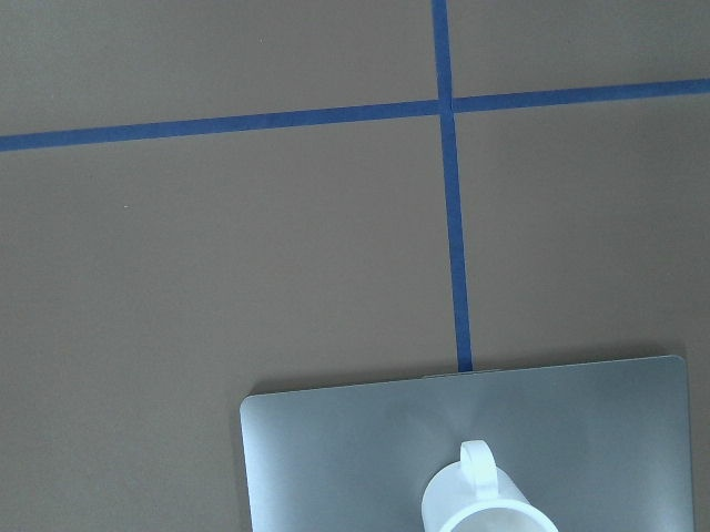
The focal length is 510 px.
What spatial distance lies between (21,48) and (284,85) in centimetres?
17.8

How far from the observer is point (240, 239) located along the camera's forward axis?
1.162 feet

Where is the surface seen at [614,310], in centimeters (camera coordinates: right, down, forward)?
(18.1, 3.0, 36.0)

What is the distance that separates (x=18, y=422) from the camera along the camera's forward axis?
360 millimetres

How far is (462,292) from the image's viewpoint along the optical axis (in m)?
0.358

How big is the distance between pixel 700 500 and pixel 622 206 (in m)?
0.218

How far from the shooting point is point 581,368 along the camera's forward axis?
1.149 feet

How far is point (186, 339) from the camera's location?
1.174ft

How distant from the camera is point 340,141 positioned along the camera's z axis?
0.350m

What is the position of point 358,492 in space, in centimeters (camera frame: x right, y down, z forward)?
(0.3, 15.4, 35.4)

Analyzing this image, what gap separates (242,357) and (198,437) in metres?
0.065

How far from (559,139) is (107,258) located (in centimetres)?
32.1

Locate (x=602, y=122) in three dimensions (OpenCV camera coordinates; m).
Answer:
(0.169, -0.100, 0.351)

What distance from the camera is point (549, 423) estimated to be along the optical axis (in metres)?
0.351

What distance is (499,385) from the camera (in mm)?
351

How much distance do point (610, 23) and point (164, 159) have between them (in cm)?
31.6

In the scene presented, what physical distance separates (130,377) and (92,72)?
0.687ft

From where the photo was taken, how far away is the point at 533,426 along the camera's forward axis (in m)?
0.351
